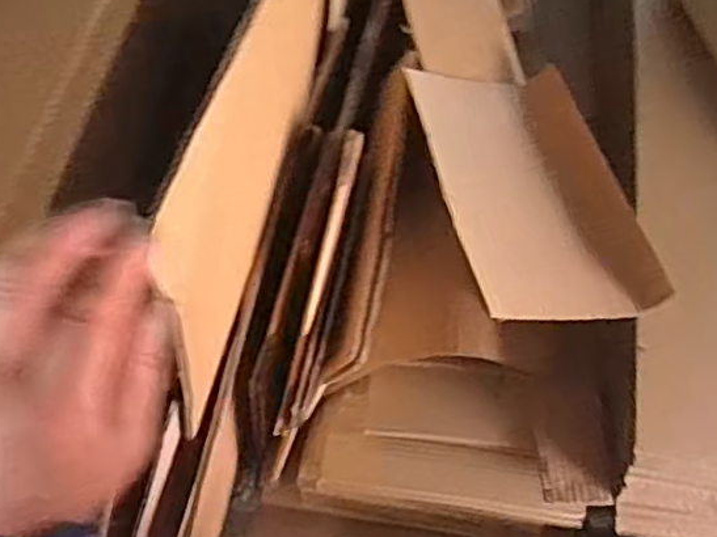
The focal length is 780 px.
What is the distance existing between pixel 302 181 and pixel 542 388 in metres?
0.338

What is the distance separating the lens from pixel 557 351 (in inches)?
31.58

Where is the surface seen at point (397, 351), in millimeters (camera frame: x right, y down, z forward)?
(44, 93, 867)

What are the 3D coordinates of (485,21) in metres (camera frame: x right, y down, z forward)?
(0.164, -0.318, 0.998)

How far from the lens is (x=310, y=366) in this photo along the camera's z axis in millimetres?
758

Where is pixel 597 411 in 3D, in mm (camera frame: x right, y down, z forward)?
(251, 151, 811)

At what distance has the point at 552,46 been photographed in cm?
154.9

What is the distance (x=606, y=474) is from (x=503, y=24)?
57.6cm

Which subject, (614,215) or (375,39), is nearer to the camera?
(614,215)

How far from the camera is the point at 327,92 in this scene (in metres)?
0.921

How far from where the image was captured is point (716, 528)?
0.792 metres

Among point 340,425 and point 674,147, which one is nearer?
point 340,425

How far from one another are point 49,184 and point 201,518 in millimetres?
534

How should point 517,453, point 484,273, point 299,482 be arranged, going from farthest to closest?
1. point 299,482
2. point 517,453
3. point 484,273

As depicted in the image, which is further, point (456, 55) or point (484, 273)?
point (456, 55)

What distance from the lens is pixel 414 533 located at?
978mm

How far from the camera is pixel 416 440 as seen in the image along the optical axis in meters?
0.872

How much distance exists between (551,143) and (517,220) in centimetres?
13.5

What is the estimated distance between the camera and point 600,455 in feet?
2.662

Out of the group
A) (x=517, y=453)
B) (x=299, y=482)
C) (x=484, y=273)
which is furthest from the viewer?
(x=299, y=482)

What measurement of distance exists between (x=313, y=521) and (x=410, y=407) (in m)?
0.240

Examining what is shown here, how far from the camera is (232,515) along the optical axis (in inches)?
39.65

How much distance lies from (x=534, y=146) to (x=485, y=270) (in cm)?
24.2
